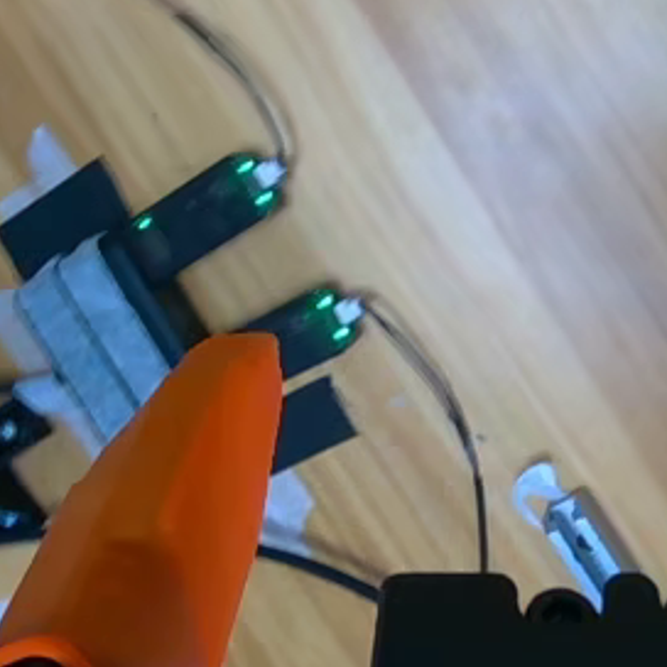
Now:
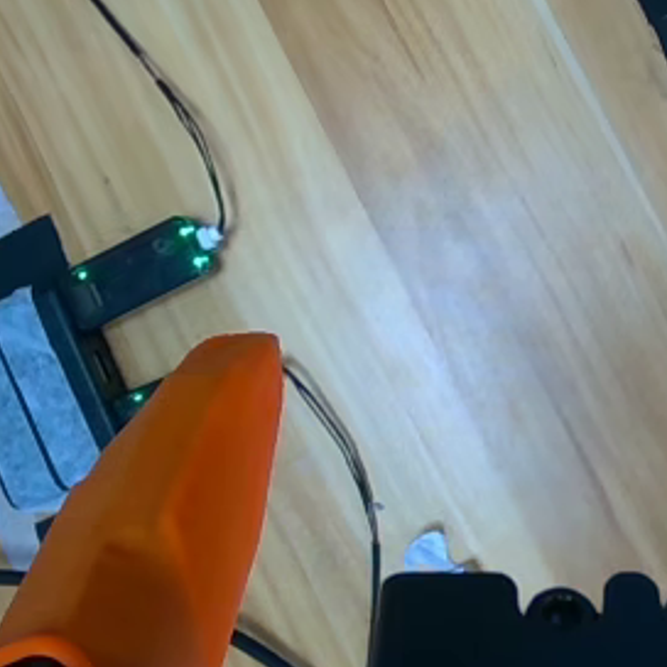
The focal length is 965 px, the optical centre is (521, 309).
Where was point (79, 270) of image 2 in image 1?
[141, 219]
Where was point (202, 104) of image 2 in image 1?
[235, 27]
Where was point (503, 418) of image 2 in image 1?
[605, 342]
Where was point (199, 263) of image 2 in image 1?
[263, 202]
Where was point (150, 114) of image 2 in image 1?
[188, 37]
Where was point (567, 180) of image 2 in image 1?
[660, 74]
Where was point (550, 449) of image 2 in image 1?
[658, 372]
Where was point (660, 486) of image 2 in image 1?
out of view
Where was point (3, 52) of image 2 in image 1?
out of view
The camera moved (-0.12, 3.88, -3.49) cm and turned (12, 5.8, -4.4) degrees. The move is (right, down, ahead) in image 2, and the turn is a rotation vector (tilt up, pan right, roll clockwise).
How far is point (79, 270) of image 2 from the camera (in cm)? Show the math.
Same point in image 1: (141, 219)
Lens distortion: small
Corrected for the turn = (141, 219) rotated by (-12, -5.8, 4.4) degrees = (24, 388)
Parallax in y = 388 - 270 = 118 px
Pixels from centre = 388 - 309 = 79 px
Depth = (focal length * move down - pixels from centre * move ahead) / parallax = (965 * 3.88 - 79 * (-3.49)) / 118 = (3744.2 - (-275.71)) / 118 = 4019.91 / 118 = 34.1 cm
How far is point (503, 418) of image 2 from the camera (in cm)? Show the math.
Same point in image 1: (605, 342)
Lens distortion: small
Corrected for the turn = (605, 342) rotated by (-12, -5.8, 4.4) degrees = (497, 551)
Parallax in y = 551 - 418 = 133 px
Pixels from centre = 551 - 309 = 242 px
Depth = (focal length * move down - pixels from centre * move ahead) / parallax = (965 * 3.88 - 242 * (-3.49)) / 133 = (3744.2 - (-844.58)) / 133 = 4588.78 / 133 = 34.5 cm
